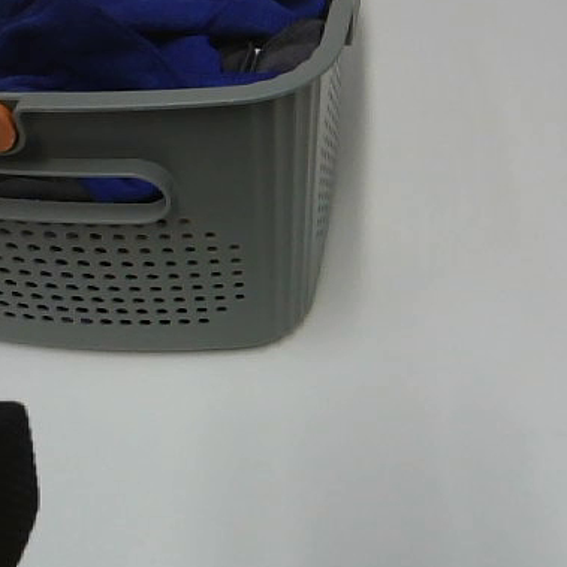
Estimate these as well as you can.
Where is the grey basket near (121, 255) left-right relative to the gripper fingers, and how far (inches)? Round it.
About 4 in left, I think.

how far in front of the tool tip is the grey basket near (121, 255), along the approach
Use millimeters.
222 mm or so.

